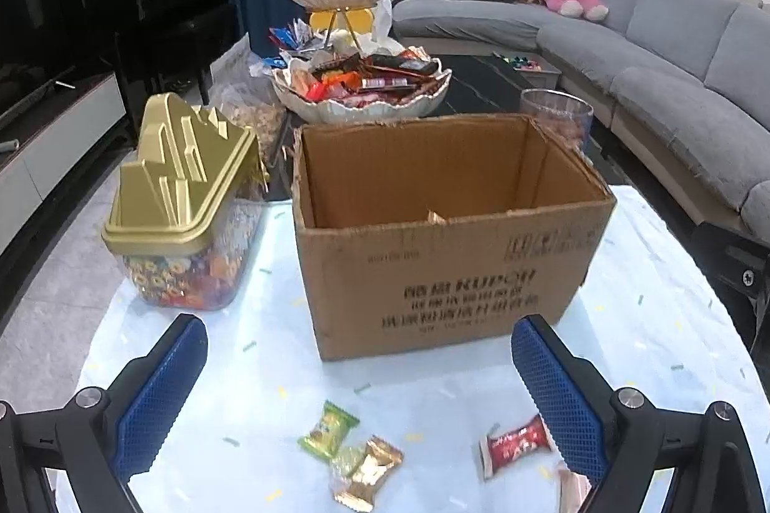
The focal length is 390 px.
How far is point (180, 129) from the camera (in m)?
0.340
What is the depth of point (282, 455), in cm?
24.7
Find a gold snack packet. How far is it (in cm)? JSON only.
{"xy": [382, 457], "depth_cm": 23.7}
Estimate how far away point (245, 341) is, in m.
0.334
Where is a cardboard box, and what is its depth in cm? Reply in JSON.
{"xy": [393, 280], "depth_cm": 25.3}
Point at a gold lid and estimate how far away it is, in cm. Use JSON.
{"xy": [195, 155], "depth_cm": 34.4}
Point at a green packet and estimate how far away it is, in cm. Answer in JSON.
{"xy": [324, 440], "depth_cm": 25.1}
